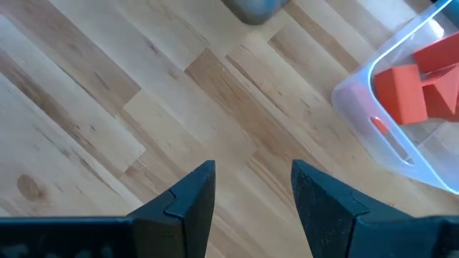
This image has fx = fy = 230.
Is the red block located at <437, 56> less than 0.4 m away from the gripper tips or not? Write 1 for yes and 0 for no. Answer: 1
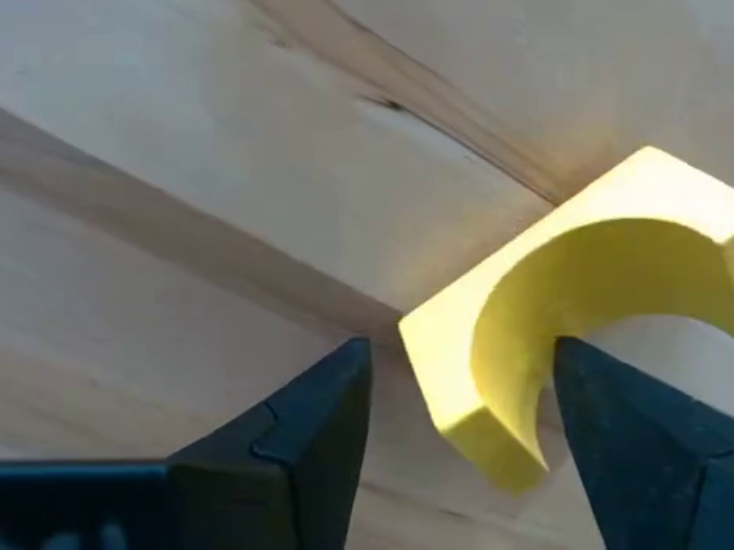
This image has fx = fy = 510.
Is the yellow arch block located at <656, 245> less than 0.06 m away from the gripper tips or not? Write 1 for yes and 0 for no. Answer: 1
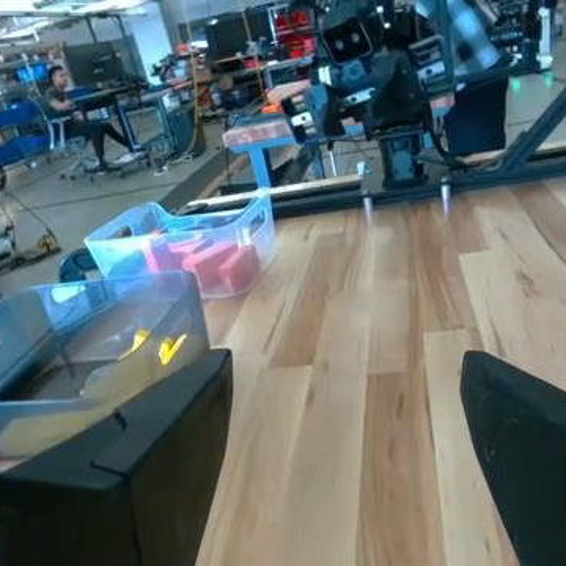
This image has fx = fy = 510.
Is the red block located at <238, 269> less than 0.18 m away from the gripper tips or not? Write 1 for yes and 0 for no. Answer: 0
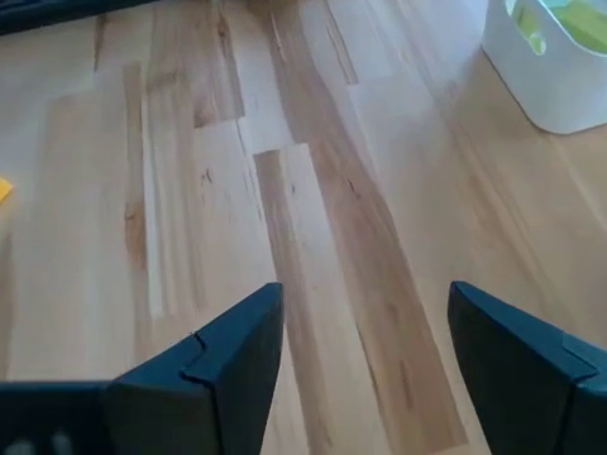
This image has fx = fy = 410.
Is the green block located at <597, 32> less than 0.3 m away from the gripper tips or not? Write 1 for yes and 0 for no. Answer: 0
